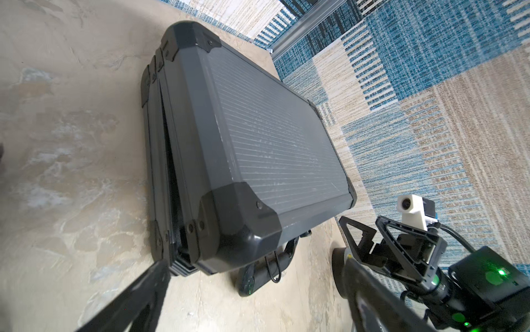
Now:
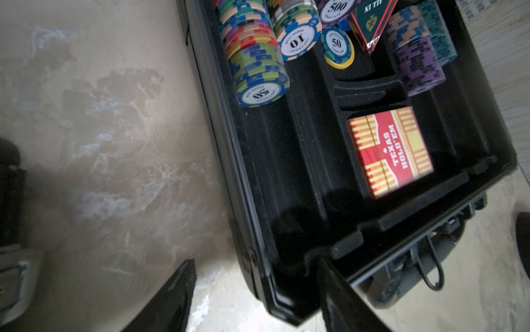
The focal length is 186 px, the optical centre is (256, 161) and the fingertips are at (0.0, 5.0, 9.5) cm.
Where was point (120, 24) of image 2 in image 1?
[95, 82]
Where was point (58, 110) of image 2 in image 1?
[29, 125]
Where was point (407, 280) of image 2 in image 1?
[259, 275]
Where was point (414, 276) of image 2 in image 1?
[264, 274]
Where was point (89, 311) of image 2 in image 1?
[12, 282]
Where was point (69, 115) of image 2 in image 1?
[37, 130]
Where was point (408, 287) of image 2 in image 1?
[261, 282]
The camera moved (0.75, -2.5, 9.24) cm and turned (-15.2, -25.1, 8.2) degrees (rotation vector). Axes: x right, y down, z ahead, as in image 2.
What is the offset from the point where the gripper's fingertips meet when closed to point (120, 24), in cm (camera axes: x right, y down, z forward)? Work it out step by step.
In image 1: (95, 82)
Lens distortion: small
Without the rotation = (95, 82) rotated by (15.2, 25.1, -8.2) degrees = (182, 61)
Parallax in x = 182 − 120 = 62 px
Pixels from centre = 182 − 256 = -74 px
Depth = (focal length × move right − pixels from centre × move ahead) ÷ parallax = (186 × 0.75 − (-74) × 9.24) ÷ 62 = (139.5 − (-683.76)) ÷ 62 = 823.26 ÷ 62 = 13.3 cm
Right of the camera ≈ -9.8 cm
Down from the camera ≈ -9.2 cm
Offset = (right, down, depth) − fingertips = (-9.8, -9.2, 13.3) − (0.0, 5.0, 9.5) = (-9.8, -14.2, 3.8) cm
If I closed now, would that point be between the fingertips? no
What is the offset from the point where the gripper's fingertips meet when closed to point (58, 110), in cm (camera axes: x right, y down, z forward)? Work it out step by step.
In image 1: (29, 125)
Lens distortion: small
Without the rotation = (29, 125) rotated by (15.2, 25.1, -8.2) degrees = (156, 110)
Parallax in x = 156 − 58 = 98 px
Pixels from centre = 156 − 256 = -100 px
Depth = (focal length × move right − pixels from centre × move ahead) ÷ parallax = (186 × 0.75 − (-100) × 9.24) ÷ 98 = (139.5 − (-924)) ÷ 98 = 1063.5 ÷ 98 = 10.9 cm
Right of the camera ≈ -11.6 cm
Down from the camera ≈ -2.8 cm
Offset = (right, down, depth) − fingertips = (-11.6, -2.8, 10.9) − (0.0, 5.0, 9.5) = (-11.6, -7.8, 1.4) cm
If I closed now, would that point be between the fingertips? no
